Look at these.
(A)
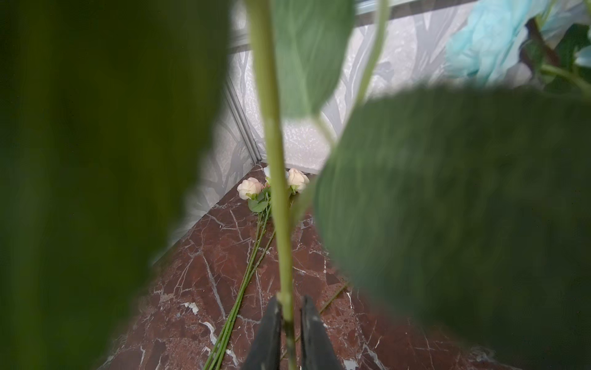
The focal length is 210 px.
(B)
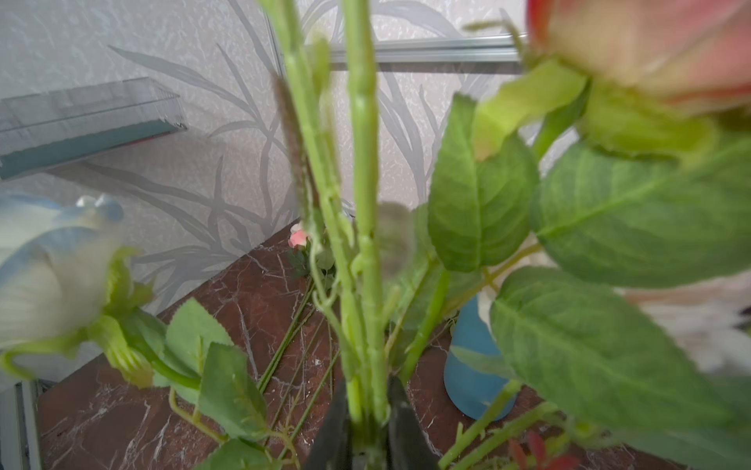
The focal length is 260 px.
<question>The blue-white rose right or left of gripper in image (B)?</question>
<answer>Left</answer>
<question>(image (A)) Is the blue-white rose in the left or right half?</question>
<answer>Right</answer>
